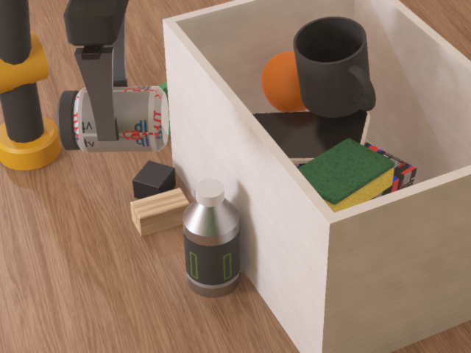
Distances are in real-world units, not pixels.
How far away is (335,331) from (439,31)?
68.2 cm

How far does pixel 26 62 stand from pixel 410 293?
0.53m

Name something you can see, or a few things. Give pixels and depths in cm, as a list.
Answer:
- block [159,212]: 119.9 cm
- mug [333,79]: 109.9 cm

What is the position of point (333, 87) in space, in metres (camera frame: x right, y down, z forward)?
(0.106, -0.097, 1.108)

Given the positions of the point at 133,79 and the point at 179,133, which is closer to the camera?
the point at 179,133

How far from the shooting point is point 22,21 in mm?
1168

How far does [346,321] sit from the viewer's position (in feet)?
3.29

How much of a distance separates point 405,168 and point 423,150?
0.09 meters

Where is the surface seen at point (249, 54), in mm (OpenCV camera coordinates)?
(17, -147, 1239)

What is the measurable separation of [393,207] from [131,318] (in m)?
0.34

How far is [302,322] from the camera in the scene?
3.421ft

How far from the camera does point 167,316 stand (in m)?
1.12

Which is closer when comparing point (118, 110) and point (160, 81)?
point (118, 110)

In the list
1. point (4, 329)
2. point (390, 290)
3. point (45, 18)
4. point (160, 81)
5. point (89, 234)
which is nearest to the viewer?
point (390, 290)

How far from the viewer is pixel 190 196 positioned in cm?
126.5

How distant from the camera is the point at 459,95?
111.2 centimetres

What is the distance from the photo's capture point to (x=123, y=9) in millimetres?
895

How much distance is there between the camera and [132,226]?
48.27 inches
